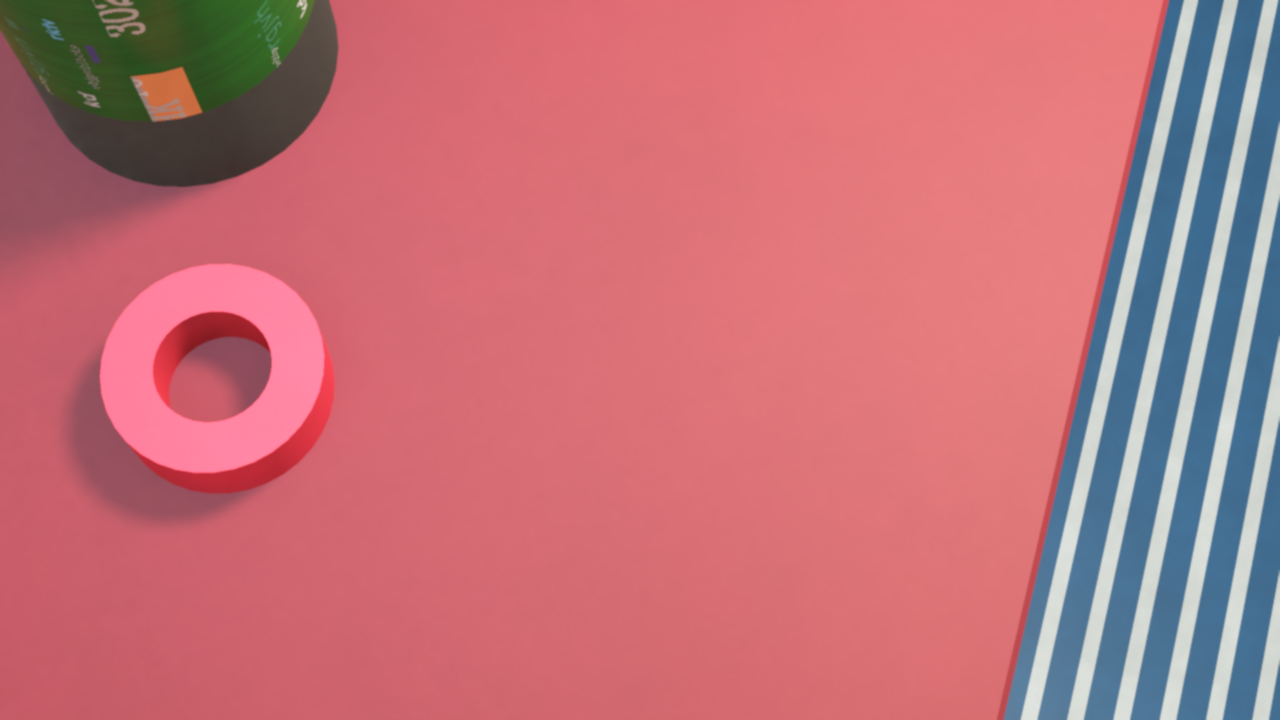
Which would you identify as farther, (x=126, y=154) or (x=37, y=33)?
(x=126, y=154)

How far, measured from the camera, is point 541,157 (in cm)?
55.1

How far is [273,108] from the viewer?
530 millimetres

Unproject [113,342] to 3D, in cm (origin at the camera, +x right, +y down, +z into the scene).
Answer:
(-14.2, -0.5, 50.9)

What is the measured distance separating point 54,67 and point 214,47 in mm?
43

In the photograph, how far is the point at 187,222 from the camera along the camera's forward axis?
543 millimetres

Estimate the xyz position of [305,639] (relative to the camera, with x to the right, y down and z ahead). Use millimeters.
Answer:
(-89, 74, 500)

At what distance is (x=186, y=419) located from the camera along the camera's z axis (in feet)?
1.645

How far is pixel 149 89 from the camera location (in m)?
0.494

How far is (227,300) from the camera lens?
514 mm

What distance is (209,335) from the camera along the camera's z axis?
527 millimetres

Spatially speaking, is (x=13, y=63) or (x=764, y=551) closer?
(x=764, y=551)

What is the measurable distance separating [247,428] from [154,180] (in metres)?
0.090

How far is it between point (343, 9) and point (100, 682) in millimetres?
210

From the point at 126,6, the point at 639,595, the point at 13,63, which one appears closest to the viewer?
the point at 126,6

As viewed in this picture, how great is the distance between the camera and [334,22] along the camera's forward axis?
0.561 metres

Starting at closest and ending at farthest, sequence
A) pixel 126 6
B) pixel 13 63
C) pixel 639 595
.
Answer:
pixel 126 6 → pixel 639 595 → pixel 13 63

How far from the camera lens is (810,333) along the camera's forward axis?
531 mm

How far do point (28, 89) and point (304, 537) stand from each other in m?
0.164

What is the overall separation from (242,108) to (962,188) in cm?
20.6

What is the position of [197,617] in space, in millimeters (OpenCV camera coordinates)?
(-118, 68, 502)

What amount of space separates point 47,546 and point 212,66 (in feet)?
0.448

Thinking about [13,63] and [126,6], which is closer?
[126,6]
